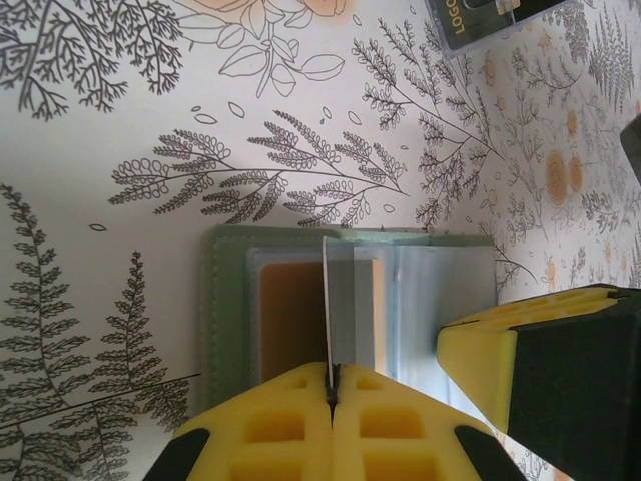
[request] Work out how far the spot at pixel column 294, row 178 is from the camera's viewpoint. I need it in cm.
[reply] I'd say 12.5 centimeters.
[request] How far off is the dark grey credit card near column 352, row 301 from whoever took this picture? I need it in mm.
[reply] 137 millimeters or so.
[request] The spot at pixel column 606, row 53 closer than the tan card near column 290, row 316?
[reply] No.
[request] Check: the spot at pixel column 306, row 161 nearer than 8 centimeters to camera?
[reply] No.
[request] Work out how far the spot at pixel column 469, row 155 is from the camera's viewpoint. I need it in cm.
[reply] I'd say 19.5 centimeters.
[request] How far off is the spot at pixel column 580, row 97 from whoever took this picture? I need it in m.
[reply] I'd say 0.306 meters.
